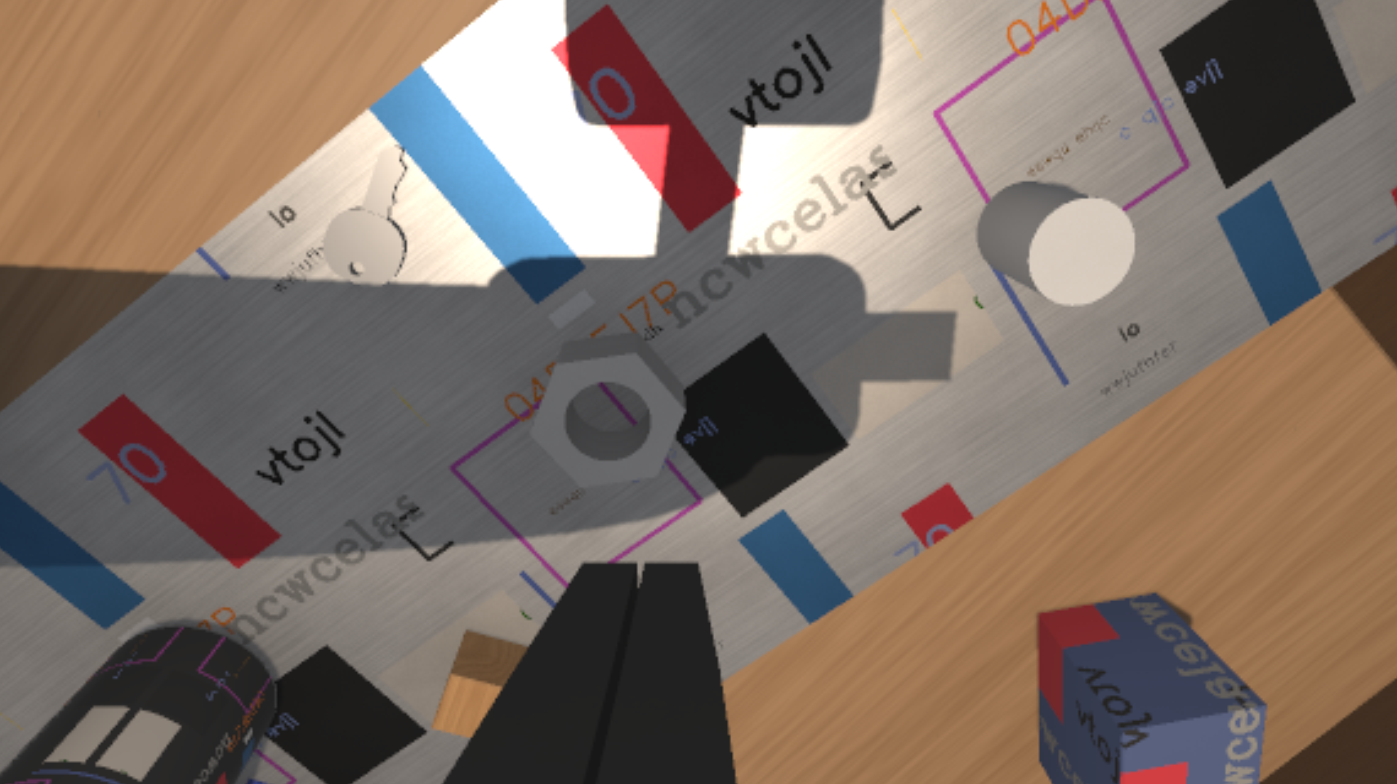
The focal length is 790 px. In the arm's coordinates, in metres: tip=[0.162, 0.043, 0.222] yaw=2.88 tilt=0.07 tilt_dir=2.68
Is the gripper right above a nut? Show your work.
Nut: at (596, 444)
Spot straight below the gripper: (649, 307)
Error right in the image ~ -0.017 m
Error up in the image ~ -0.039 m
Image right, in the arm's axes = (cos(yaw), sin(yaw)) = (cos(2.88), sin(2.88)) = (-0.966, 0.259)
Image up, in the arm's axes = (-sin(yaw), cos(yaw)) = (-0.259, -0.966)
Move = error right * image right + error up * image up = -0.017 * (-0.966, 0.259) + (-0.039) * (-0.259, -0.966) = (0.027, 0.033) m
Goal = tip + move = (0.162, 0.043) + (0.027, 0.033) = (0.189, 0.076) m
Length of the move = sqrt(0.027**2 + 0.033**2) = 0.043 m
Lined up (within 0.02 m)? 0.043 >= 0.02, so no
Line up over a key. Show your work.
Key: at (371, 229)
Spot straight below the gripper: (649, 307)
Error right in the image ~ -0.075 m
Error up in the image ~ 0.025 m
Image right, in the arm's axes = (cos(yaw), sin(yaw)) = (cos(2.88), sin(2.88)) = (-0.966, 0.259)
Image up, in the arm's axes = (-sin(yaw), cos(yaw)) = (-0.259, -0.966)
Move = error right * image right + error up * image up = -0.075 * (-0.966, 0.259) + 0.025 * (-0.259, -0.966) = (0.066, -0.044) m
Goal = tip + move = (0.162, 0.043) + (0.066, -0.044) = (0.228, -0.001) m
Length of the move = sqrt(0.066**2 + (-0.044)**2) = 0.079 m
Already lined up (within 0.02 m)? 0.079 >= 0.02, so no
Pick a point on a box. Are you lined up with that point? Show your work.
Box: at (1143, 706)
Spot straight below the gripper: (649, 307)
Error right in the image ~ 0.145 m
Error up in the image ~ -0.115 m
Image right, in the arm's axes = (cos(yaw), sin(yaw)) = (cos(2.88), sin(2.88)) = (-0.966, 0.259)
Image up, in the arm's axes = (-sin(yaw), cos(yaw)) = (-0.259, -0.966)
Move = error right * image right + error up * image up = 0.145 * (-0.966, 0.259) + (-0.115) * (-0.259, -0.966) = (-0.110, 0.149) m
Goal = tip + move = (0.162, 0.043) + (-0.110, 0.149) = (0.052, 0.192) m
Length of the move = sqrt((-0.110)**2 + 0.149**2) = 0.185 m
Lined up (within 0.02 m)? 0.185 >= 0.02, so no
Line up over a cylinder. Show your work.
Cylinder: at (1057, 241)
Spot straight below the gripper: (649, 307)
Error right in the image ~ 0.105 m
Error up in the image ~ 0.025 m
Image right, in the arm's axes = (cos(yaw), sin(yaw)) = (cos(2.88), sin(2.88)) = (-0.966, 0.259)
Image up, in the arm's axes = (-sin(yaw), cos(yaw)) = (-0.259, -0.966)
Move = error right * image right + error up * image up = 0.105 * (-0.966, 0.259) + 0.025 * (-0.259, -0.966) = (-0.108, 0.003) m
Goal = tip + move = (0.162, 0.043) + (-0.108, 0.003) = (0.054, 0.046) m
Length of the move = sqrt((-0.108)**2 + 0.003**2) = 0.108 m
Already lined up (within 0.02 m)? 0.108 >= 0.02, so no
